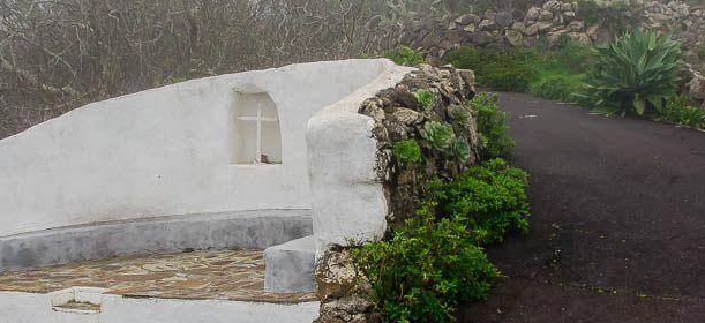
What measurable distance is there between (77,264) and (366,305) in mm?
3633

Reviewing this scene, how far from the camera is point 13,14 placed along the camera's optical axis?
11.5 m

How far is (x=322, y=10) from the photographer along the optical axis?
39.9 ft

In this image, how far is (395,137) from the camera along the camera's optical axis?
5.69 meters

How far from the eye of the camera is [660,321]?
5.30 metres

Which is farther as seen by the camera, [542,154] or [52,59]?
[52,59]

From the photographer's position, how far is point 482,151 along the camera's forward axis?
338 inches

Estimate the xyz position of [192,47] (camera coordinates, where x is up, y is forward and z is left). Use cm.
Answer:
(152, 1114, 215)

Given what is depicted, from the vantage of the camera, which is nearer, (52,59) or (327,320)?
(327,320)

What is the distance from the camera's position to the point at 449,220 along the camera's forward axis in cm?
589

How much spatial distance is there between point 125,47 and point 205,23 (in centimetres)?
111

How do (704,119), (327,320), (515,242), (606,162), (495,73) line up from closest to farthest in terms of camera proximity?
(327,320), (515,242), (606,162), (704,119), (495,73)

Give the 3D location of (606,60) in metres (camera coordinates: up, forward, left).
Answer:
(1.47, 12.27, -3.71)

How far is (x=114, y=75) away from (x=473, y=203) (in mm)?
6204

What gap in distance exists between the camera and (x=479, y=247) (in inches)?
238

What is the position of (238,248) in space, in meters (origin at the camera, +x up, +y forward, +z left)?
(-0.81, 7.77, 1.06)

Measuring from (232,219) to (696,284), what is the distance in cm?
394

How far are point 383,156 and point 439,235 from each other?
24.6 inches

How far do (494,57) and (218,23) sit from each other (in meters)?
6.96

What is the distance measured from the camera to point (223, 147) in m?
7.76

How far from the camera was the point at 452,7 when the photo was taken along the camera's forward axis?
65.4ft

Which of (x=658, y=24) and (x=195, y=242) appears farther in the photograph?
(x=658, y=24)

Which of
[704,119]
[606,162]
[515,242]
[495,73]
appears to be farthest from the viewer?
[495,73]
